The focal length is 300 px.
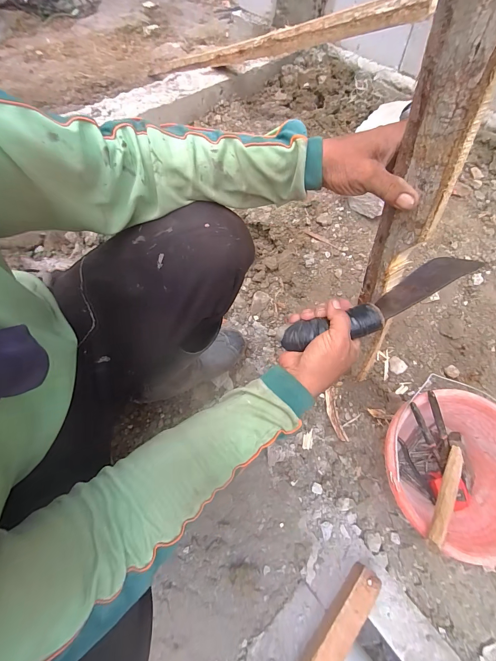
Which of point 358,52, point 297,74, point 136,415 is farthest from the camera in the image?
point 297,74

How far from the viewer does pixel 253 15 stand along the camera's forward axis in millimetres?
1088

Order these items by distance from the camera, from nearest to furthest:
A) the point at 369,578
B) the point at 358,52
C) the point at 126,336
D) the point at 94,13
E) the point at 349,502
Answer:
the point at 126,336 < the point at 369,578 < the point at 349,502 < the point at 358,52 < the point at 94,13

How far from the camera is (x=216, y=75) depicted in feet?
3.02

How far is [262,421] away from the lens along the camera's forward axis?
33.8 cm

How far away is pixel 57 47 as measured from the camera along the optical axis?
1602mm

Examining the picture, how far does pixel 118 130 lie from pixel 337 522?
2.370 ft

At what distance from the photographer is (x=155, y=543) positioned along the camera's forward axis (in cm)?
30.8

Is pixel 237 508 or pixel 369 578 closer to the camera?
pixel 369 578

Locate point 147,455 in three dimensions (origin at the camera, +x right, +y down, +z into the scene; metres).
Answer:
(-0.105, 0.130, 0.343)

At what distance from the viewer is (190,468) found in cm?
32.0

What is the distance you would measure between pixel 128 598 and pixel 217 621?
365 millimetres

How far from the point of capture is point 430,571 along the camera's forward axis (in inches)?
22.47

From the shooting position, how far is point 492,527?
49.6 centimetres

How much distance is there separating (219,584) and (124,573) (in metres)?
0.38

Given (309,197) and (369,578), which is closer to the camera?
(369,578)

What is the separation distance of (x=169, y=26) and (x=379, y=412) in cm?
254.0

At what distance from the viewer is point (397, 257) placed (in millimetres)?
364

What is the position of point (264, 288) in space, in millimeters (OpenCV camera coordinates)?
(50, -121, 785)

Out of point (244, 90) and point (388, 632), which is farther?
point (244, 90)

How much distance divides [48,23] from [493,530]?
292.4cm

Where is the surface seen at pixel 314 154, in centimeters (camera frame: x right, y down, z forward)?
(7.4, -19.4, 29.9)

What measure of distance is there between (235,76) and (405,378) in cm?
108.4
